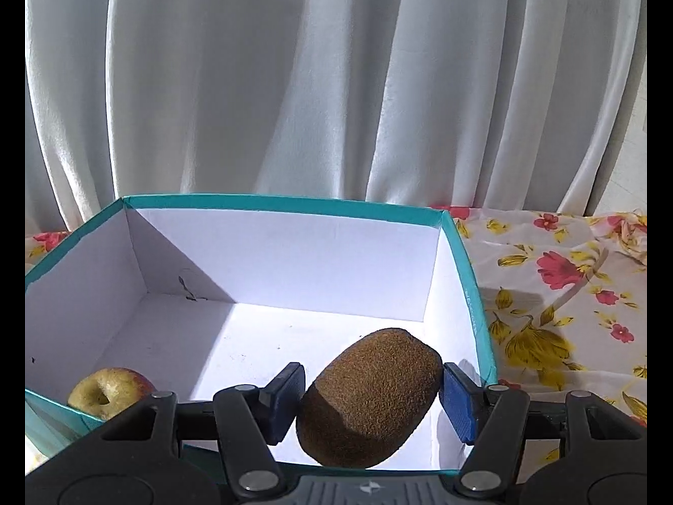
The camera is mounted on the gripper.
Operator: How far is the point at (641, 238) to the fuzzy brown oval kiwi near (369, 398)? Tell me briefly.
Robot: Roughly 49.5 cm in a straight line.
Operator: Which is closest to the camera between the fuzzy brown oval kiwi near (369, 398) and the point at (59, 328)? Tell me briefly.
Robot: The fuzzy brown oval kiwi near (369, 398) is closest.
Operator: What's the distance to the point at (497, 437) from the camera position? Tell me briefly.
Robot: Roughly 6.4 cm.
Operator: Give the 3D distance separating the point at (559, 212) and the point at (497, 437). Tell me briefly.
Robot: roughly 59.3 cm
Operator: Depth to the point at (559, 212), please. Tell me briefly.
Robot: It's 54.2 cm away.
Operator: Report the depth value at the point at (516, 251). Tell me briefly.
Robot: Somewhere near 43.4 cm.
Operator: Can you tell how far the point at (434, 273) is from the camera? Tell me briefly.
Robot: Maybe 29.2 cm.
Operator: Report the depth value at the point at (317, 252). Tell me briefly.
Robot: I'd estimate 30.4 cm.
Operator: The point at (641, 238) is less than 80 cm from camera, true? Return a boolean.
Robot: true
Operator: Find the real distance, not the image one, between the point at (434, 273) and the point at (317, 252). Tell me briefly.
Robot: Approximately 9.4 cm.
